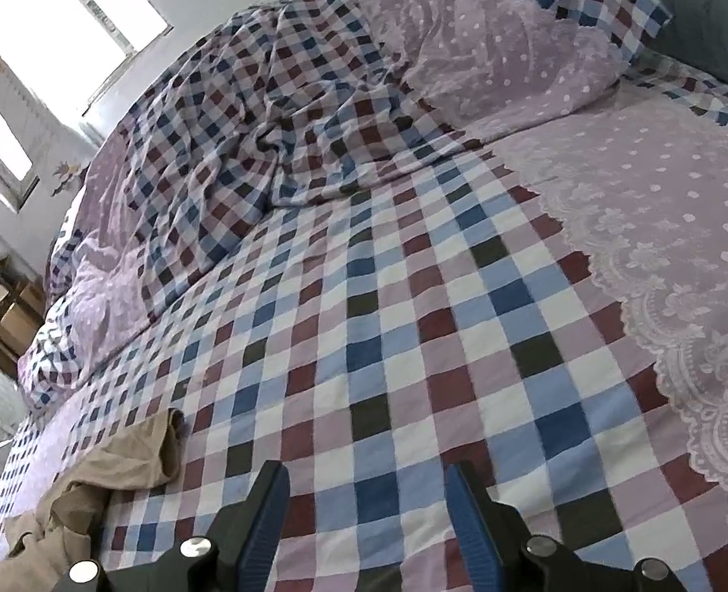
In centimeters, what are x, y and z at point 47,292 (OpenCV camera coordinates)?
(-100.4, -6.5, 98.1)

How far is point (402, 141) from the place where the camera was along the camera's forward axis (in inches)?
19.70

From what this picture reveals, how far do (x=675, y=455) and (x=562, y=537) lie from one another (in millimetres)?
60

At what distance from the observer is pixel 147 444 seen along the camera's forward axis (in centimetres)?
29.7

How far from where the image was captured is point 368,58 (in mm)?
601

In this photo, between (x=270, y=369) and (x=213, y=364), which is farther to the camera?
(x=213, y=364)

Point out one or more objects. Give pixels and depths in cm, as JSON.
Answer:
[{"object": "checked bedspread", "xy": [408, 338], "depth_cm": 25.2}, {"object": "rumpled checked duvet", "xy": [278, 111], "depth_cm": 58.8}]

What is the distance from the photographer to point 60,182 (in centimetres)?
94.6

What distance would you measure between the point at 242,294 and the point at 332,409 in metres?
0.22

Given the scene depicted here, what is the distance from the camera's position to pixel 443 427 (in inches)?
7.65

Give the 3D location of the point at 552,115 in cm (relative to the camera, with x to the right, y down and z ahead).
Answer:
(20.9, -21.5, 38.6)

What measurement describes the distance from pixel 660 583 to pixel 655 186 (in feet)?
0.94

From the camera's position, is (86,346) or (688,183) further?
(86,346)

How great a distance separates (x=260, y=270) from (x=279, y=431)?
0.798 feet

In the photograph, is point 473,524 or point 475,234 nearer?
point 473,524

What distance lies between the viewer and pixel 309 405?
249mm

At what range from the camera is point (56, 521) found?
244 millimetres

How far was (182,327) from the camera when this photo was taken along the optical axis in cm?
45.8
